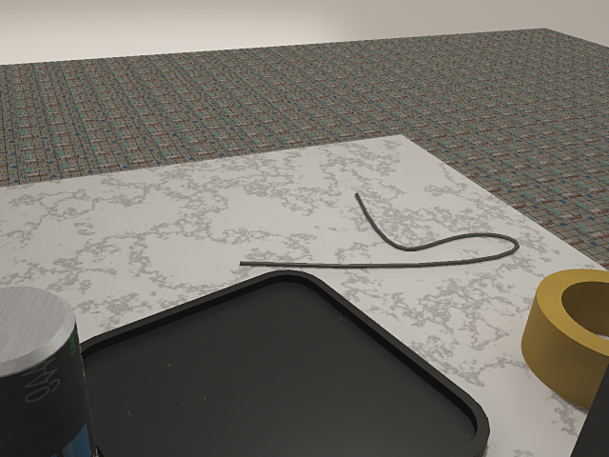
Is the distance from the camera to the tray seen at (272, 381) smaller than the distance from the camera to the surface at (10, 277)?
Yep.

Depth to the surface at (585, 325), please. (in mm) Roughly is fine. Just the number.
503

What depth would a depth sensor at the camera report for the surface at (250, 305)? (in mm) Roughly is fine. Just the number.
501

